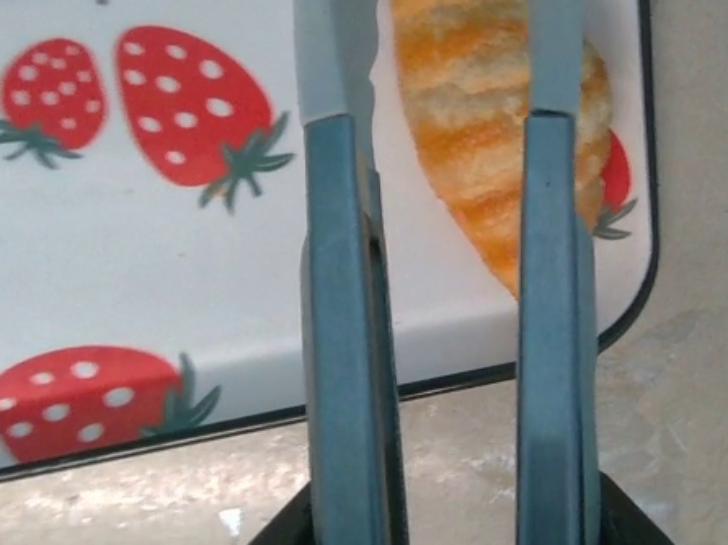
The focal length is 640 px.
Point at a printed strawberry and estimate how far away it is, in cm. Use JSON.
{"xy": [51, 93], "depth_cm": 20.7}
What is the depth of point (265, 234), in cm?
23.2
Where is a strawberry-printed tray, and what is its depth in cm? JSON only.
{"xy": [116, 136], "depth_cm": 21.4}
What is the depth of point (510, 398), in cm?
27.0
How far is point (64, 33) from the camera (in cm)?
20.3
